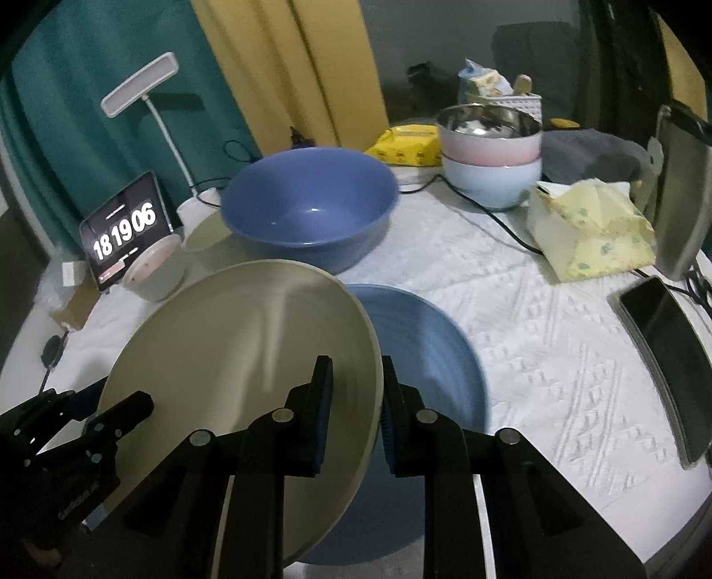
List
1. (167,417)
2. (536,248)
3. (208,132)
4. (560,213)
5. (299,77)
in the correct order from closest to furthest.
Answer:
(167,417) → (560,213) → (536,248) → (299,77) → (208,132)

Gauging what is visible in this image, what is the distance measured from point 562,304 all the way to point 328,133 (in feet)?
1.399

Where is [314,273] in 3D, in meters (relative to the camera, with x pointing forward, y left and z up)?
(0.158, 0.022, 0.010)

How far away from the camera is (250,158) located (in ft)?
1.537

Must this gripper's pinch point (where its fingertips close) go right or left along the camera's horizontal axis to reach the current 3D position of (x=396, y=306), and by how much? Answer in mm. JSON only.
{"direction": "right", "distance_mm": 31}

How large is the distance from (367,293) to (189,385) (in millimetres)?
147

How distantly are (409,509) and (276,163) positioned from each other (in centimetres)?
32.9

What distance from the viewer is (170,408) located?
14.1cm

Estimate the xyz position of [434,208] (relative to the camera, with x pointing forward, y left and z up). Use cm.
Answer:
(31.3, -9.9, 9.9)

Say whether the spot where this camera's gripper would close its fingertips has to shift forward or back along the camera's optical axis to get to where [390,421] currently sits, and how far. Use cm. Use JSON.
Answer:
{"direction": "back", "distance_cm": 4.9}

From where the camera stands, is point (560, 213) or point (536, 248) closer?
point (560, 213)

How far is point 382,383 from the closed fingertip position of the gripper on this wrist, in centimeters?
3.5

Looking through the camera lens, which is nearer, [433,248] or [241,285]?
[241,285]

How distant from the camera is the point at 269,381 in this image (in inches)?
5.85

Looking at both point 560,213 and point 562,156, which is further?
point 562,156

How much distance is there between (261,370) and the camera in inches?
6.09

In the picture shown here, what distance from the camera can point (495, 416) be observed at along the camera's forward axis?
0.139 m

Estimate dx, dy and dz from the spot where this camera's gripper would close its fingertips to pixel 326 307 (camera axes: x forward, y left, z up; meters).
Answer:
(0.023, 0.016, 0.027)

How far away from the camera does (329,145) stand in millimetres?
432

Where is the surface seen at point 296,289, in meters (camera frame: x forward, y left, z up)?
(0.168, 0.035, 0.001)

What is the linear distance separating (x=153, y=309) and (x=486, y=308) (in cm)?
43.0

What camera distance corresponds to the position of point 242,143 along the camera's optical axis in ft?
1.476

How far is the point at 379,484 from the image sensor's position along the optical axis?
0.129 meters

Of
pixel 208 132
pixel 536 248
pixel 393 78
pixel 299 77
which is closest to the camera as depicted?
pixel 536 248

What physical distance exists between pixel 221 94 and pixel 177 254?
0.315 m

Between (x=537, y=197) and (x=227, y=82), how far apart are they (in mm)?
485

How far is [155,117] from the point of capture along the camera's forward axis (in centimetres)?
32.4
